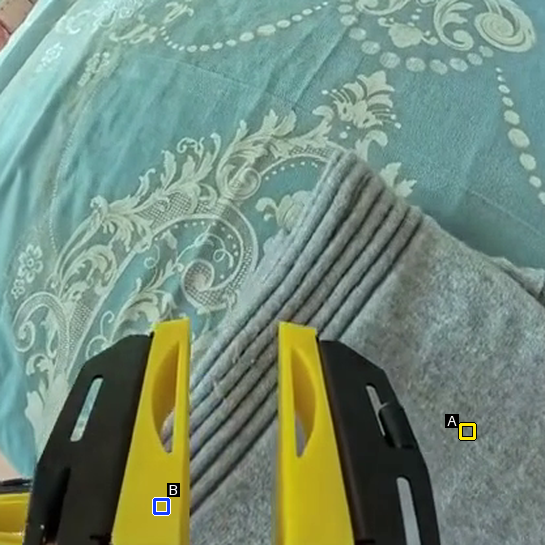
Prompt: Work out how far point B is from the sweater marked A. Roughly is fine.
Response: Straight line: 20 cm.

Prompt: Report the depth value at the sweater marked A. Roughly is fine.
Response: That's 19 cm.

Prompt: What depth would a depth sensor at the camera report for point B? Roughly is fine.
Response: 6 cm, roughly.

